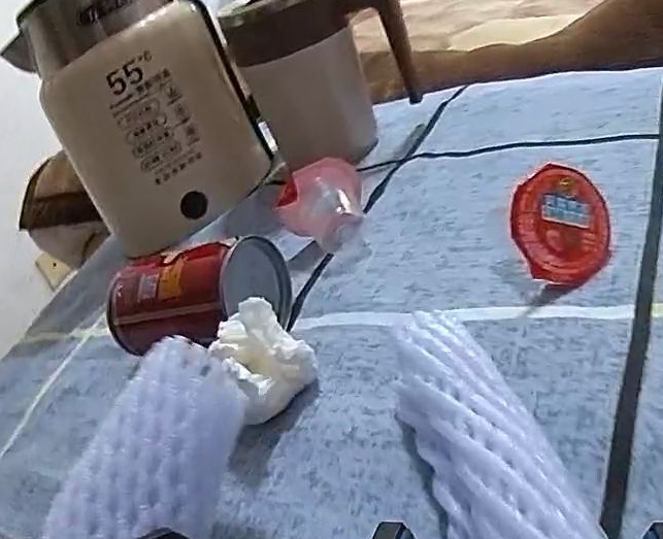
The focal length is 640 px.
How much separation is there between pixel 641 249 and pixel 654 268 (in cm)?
1.5

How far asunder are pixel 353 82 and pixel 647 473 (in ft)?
1.131

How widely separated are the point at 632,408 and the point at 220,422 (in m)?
0.125

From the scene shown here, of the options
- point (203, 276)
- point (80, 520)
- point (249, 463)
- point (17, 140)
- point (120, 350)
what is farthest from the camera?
point (17, 140)

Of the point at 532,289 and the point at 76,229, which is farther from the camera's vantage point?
the point at 76,229

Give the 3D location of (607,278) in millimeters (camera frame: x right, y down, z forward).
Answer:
(106, 2, 231)

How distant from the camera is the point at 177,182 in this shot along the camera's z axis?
45.1 centimetres

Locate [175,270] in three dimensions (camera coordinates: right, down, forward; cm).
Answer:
(-7.2, -0.1, 28.7)

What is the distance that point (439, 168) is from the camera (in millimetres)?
376

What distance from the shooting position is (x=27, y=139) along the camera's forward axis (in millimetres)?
1517

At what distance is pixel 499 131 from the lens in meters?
0.389

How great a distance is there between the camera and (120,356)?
351mm

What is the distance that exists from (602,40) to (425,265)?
0.403 metres

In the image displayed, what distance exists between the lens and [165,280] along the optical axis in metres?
0.288

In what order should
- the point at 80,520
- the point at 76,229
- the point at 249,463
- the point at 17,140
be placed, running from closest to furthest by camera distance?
the point at 80,520, the point at 249,463, the point at 76,229, the point at 17,140

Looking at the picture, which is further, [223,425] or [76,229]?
[76,229]

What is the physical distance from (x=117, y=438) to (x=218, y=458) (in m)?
0.031

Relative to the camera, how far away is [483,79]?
1.967ft

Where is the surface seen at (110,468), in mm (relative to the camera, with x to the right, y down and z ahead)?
(-66, 52, 168)

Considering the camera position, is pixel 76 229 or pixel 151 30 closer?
pixel 151 30

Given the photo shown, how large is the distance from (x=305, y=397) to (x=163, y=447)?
87 mm

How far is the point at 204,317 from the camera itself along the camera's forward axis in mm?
274

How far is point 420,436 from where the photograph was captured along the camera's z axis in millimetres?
191
